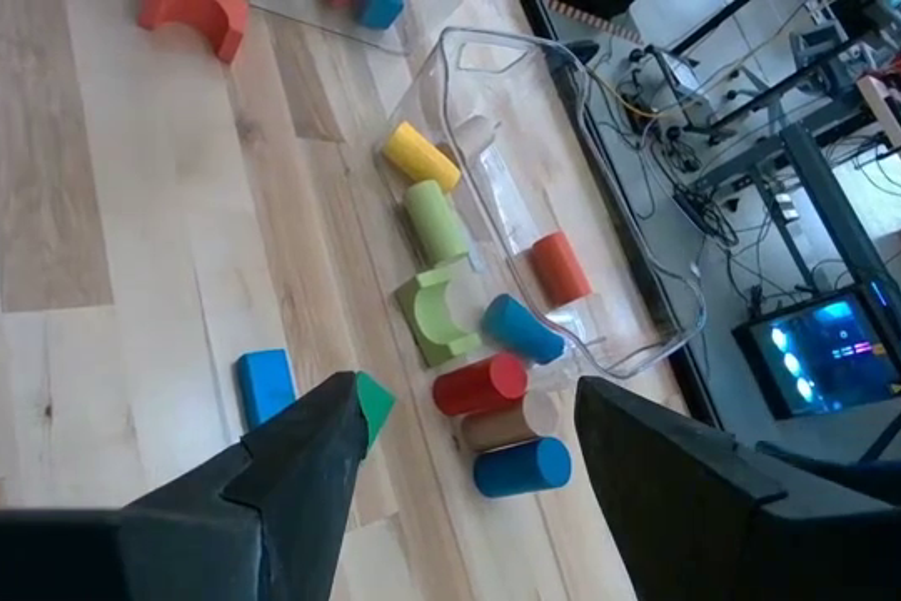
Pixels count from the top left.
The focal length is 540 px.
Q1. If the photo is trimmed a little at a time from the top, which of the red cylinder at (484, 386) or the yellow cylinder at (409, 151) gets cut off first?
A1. the yellow cylinder

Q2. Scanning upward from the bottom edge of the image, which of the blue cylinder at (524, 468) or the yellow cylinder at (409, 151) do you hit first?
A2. the blue cylinder

